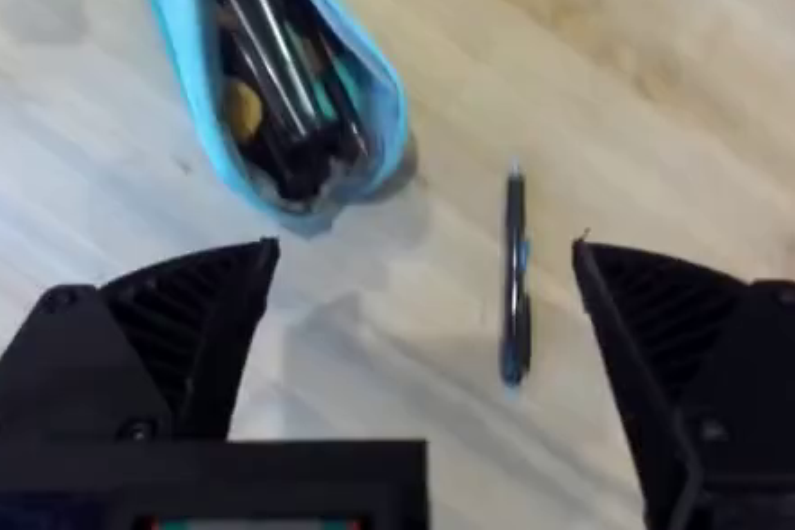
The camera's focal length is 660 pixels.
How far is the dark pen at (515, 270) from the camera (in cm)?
40.5
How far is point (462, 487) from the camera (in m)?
0.388
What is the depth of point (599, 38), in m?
0.443
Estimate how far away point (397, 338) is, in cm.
39.7
